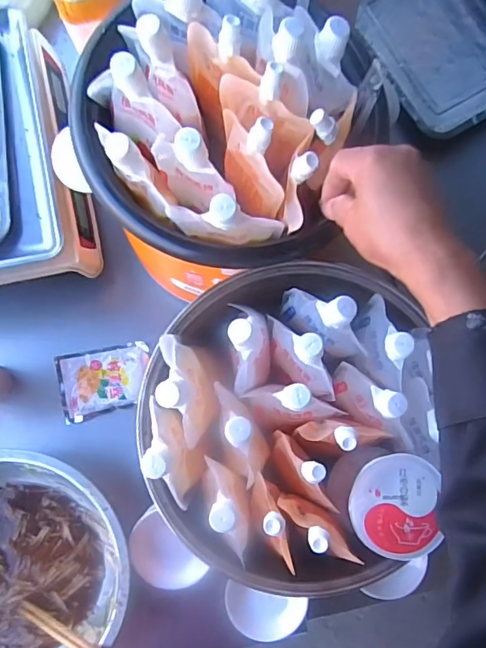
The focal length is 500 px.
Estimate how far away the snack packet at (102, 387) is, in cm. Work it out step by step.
Endpoints: (57, 379), (149, 361)
True size ≈ 12.3 cm
Apparent size = √((149 − 57)² + (379 − 361)²) = 94 px
Depth = focal length × true size / apparent size = 500 × 12.3 / 94 = 65.4 cm
